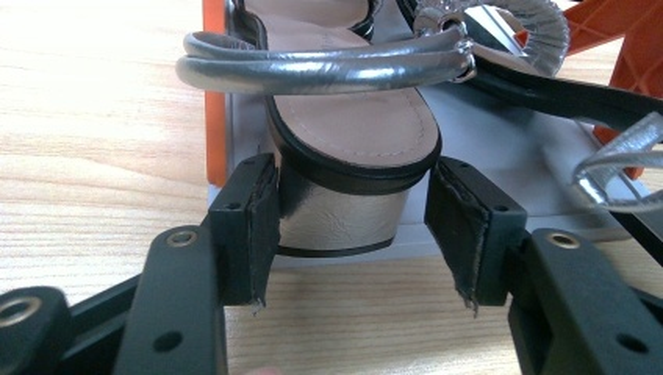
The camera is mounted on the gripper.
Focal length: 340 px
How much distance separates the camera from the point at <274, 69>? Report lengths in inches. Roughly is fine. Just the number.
3
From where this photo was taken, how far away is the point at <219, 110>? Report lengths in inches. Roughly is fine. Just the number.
5
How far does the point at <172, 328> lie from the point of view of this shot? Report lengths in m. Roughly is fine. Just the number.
0.05
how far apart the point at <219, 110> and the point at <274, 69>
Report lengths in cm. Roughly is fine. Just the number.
5
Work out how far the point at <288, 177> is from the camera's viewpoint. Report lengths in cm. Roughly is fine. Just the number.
9
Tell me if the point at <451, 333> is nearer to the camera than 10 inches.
yep
